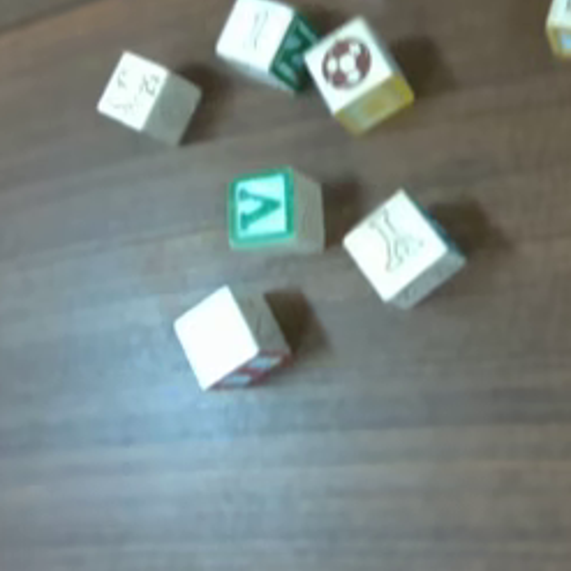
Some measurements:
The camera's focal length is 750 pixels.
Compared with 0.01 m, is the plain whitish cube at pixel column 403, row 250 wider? Yes
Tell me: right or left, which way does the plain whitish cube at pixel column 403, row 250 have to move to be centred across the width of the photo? left
